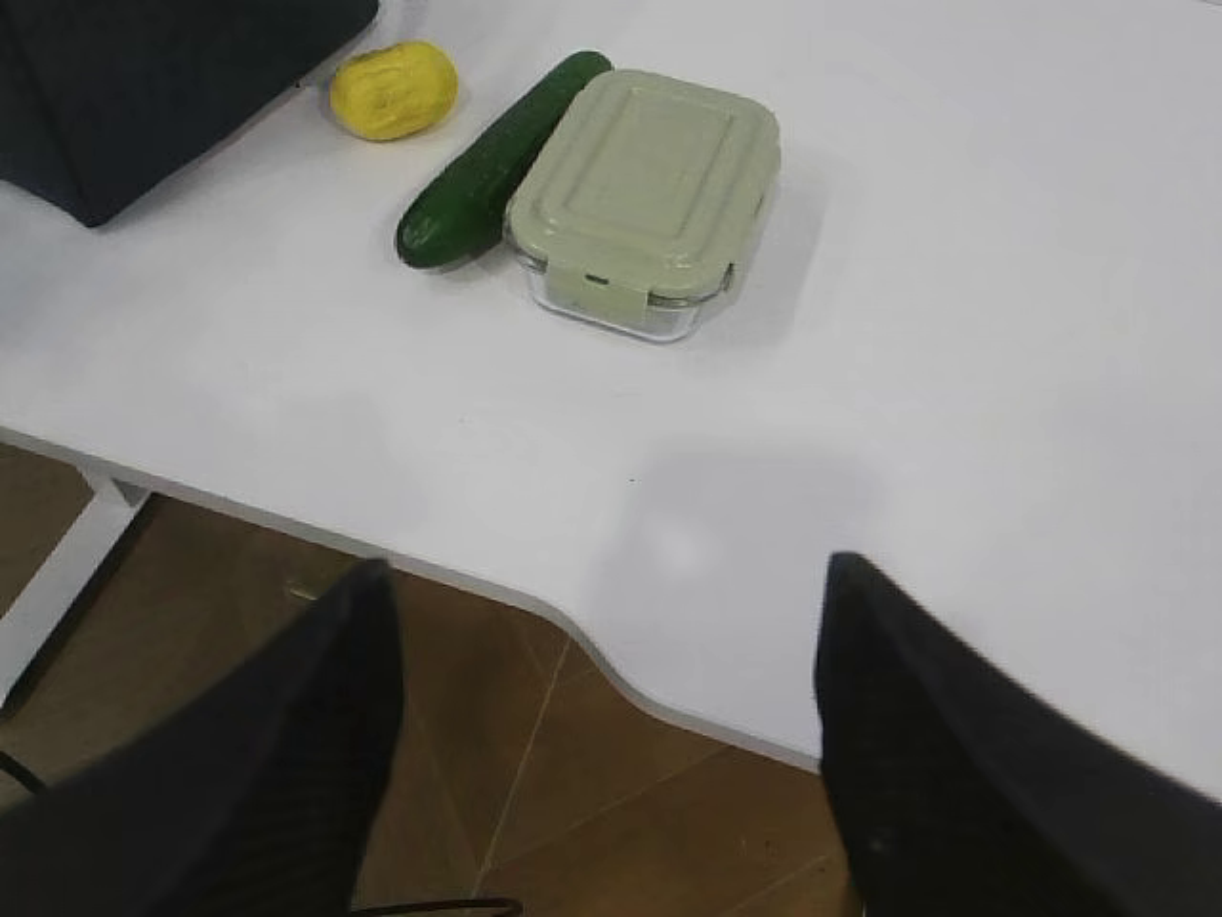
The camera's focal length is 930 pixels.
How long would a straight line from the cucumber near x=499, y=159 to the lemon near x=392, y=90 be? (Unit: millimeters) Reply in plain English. The Euclidean distance from the cucumber near x=499, y=159 to the lemon near x=392, y=90 measures 81 mm.
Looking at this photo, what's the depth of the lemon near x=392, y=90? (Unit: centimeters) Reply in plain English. The distance between the lens and the lemon near x=392, y=90 is 49.1 cm.
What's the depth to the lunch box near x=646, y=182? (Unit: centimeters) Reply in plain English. The distance from the camera to the lunch box near x=646, y=182 is 41.9 cm.
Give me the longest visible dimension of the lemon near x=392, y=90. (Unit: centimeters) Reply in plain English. The estimate for the length of the lemon near x=392, y=90 is 6.7 cm.
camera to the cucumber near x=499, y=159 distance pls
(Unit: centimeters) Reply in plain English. From the lens, the cucumber near x=499, y=159 is about 46.0 cm away.
